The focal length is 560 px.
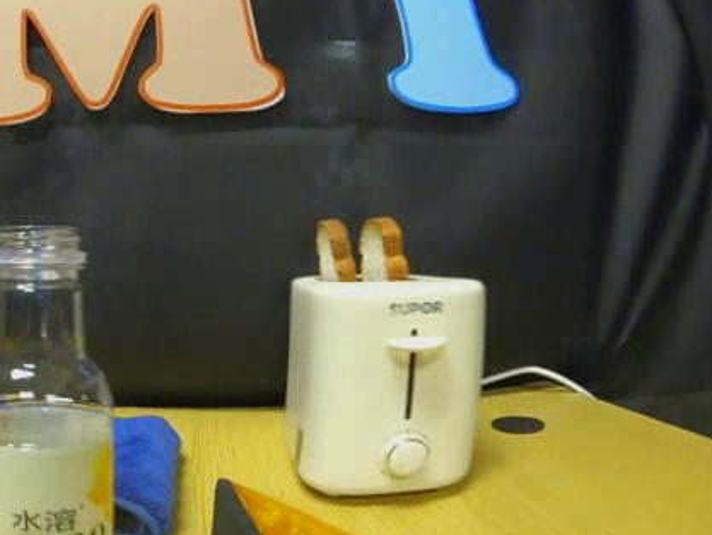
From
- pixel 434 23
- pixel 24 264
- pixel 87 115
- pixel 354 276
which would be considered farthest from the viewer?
pixel 434 23

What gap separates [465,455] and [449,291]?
0.13 metres

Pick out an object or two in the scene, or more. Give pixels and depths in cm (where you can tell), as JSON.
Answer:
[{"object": "wooden table", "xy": [552, 532]}, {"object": "white toaster", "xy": [386, 383], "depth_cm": 34.9}, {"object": "bottle", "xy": [40, 445], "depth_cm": 17.2}]

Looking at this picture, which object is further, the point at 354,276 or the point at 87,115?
the point at 87,115

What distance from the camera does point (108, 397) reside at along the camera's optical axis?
7.98 inches

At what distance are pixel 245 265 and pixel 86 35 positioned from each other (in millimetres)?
325

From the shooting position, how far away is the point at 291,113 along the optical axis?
54.1 centimetres

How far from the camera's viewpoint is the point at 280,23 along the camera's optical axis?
0.54 metres

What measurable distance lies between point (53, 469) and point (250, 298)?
38.2 centimetres

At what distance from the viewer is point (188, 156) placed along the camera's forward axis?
51.6 centimetres

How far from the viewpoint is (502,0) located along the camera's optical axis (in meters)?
0.61

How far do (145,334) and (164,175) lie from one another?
0.622 ft

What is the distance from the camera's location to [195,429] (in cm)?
49.9

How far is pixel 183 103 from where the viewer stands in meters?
0.51

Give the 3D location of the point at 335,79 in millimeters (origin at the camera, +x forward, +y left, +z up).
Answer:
(552, 9, 221)

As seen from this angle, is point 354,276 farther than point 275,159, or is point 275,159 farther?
point 275,159

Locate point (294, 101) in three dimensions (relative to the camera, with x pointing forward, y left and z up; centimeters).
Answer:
(54.2, 5.4, 19.2)

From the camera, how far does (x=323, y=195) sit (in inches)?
21.95
